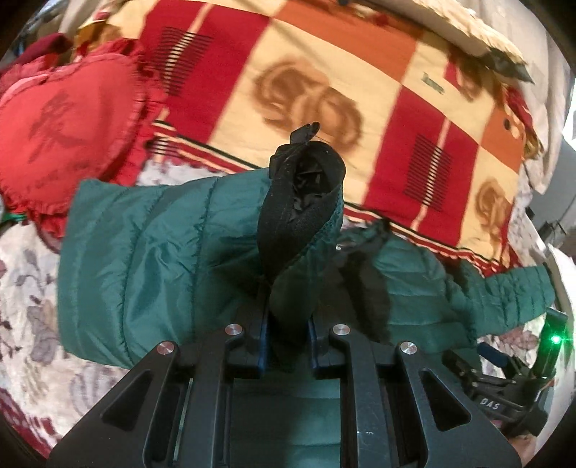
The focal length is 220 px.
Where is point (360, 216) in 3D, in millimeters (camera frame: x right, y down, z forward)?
(133, -35, 375)

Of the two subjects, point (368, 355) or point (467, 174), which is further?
point (467, 174)

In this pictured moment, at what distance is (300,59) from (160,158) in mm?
293

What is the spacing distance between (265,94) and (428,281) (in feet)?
1.37

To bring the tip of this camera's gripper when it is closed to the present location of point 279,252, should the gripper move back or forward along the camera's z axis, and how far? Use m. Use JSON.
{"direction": "back", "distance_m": 0.049}

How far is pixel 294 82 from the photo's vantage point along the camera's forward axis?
305 millimetres

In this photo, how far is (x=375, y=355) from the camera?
6.7cm

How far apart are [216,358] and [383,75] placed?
17.69 inches

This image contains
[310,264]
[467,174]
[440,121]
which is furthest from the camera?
[467,174]

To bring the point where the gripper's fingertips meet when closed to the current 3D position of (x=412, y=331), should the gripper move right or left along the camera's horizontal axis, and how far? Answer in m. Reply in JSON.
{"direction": "right", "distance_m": 0.169}

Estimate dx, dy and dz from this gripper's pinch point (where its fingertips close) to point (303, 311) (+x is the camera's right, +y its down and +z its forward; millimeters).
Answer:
(7, -5, -48)

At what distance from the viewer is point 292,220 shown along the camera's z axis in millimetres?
81

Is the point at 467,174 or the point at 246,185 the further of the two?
the point at 467,174

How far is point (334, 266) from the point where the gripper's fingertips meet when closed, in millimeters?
193

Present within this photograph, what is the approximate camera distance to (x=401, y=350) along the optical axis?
0.06m

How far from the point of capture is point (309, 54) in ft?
0.92

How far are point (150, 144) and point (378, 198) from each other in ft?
1.35

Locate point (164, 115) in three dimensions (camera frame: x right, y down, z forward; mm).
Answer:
(-216, -216, 313)

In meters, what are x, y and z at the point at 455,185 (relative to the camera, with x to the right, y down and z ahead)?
(0.375, -0.111, 0.376)

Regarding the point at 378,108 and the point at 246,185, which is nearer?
the point at 246,185

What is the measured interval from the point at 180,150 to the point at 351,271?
1.054 ft

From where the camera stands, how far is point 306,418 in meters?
0.15

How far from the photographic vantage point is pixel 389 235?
371mm

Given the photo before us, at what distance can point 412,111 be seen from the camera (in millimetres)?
323

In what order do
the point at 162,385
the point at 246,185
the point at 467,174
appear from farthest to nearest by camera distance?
1. the point at 467,174
2. the point at 246,185
3. the point at 162,385

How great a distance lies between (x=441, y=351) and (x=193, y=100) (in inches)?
20.83

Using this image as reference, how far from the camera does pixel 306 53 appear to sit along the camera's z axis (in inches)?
11.00
